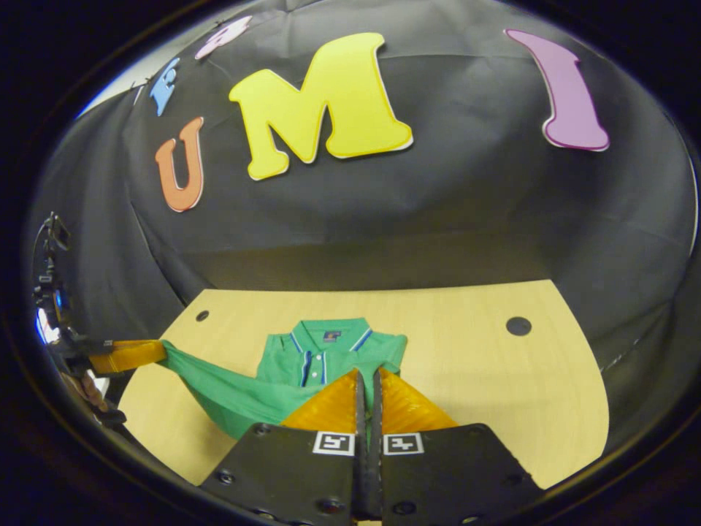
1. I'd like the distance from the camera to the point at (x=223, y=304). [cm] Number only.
65.2
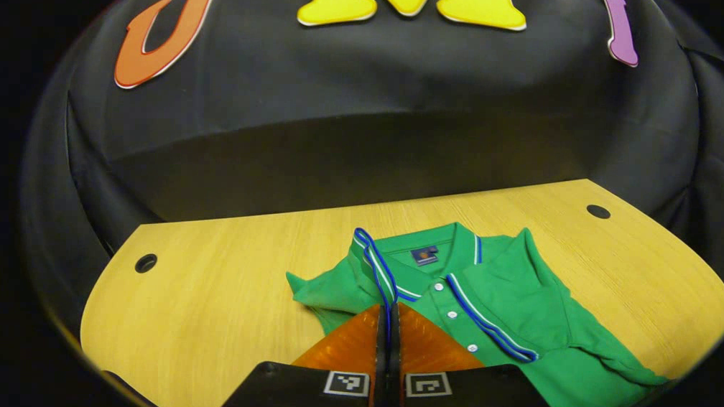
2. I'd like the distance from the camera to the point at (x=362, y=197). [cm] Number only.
36.0
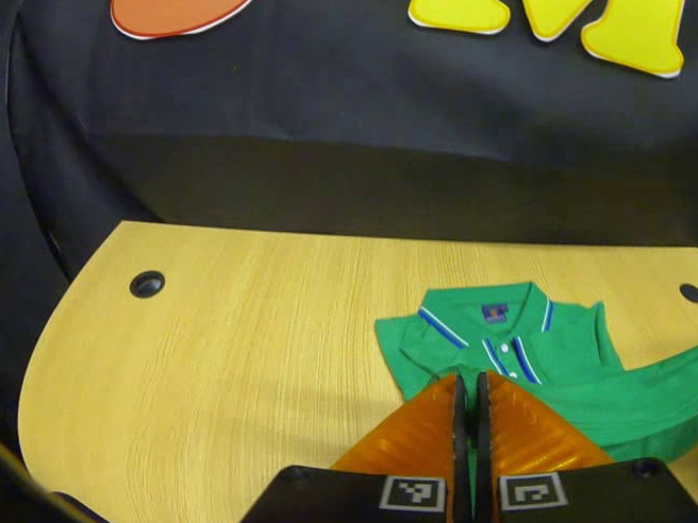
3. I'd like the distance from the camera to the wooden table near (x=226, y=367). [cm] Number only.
35.5
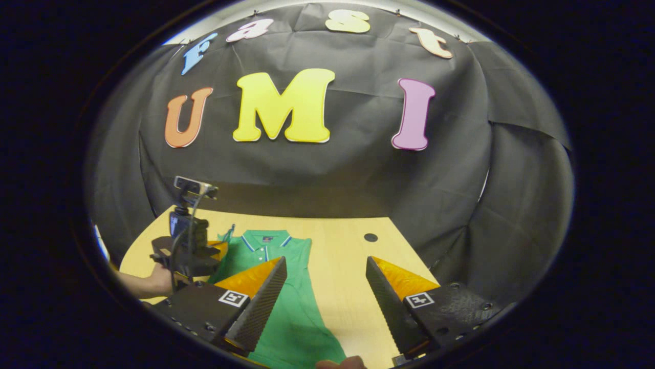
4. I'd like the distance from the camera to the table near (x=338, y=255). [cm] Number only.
47.9
